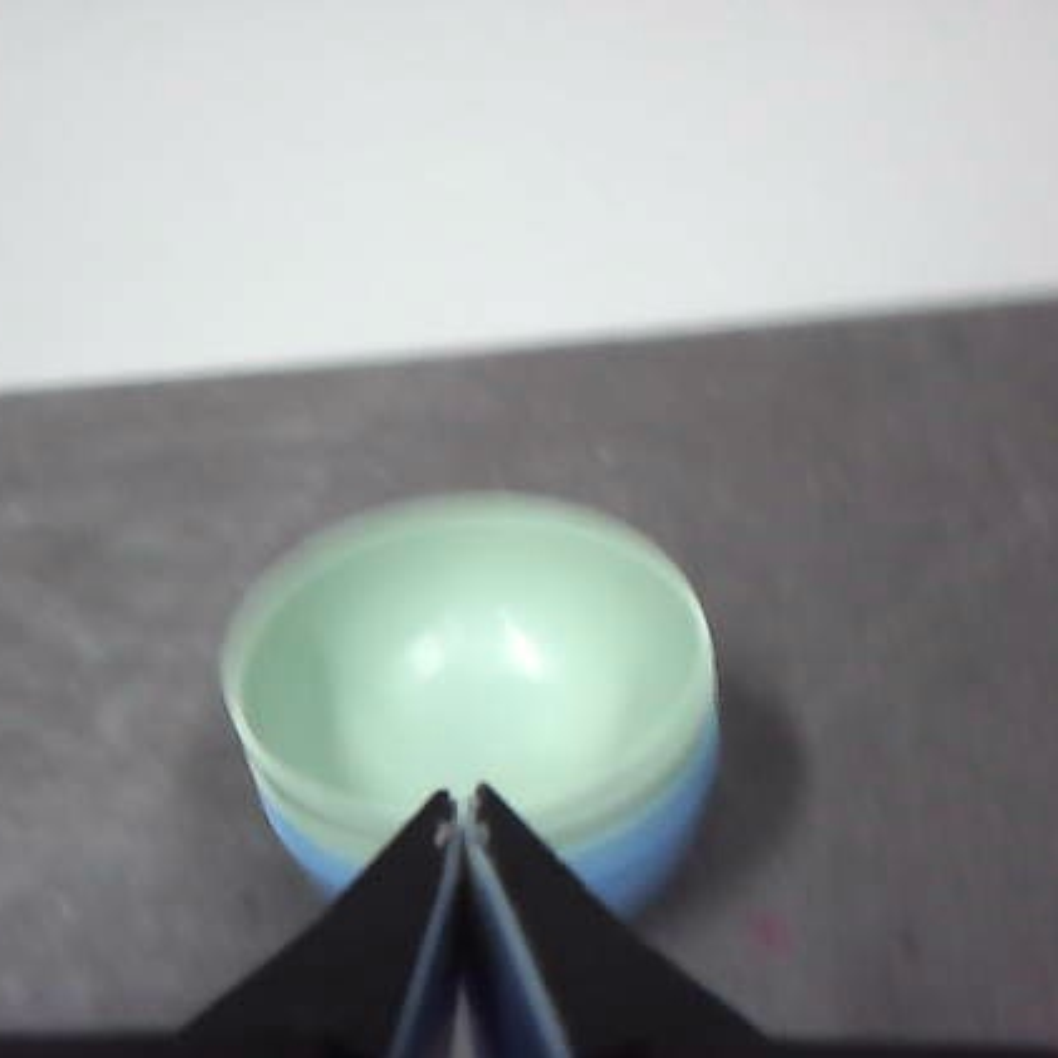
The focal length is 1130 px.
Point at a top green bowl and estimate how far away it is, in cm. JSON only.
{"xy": [453, 642], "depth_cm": 40.2}
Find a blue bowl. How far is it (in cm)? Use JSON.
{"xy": [627, 865], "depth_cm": 29.7}
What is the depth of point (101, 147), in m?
0.747
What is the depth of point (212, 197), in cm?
75.2
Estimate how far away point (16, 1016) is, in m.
0.344
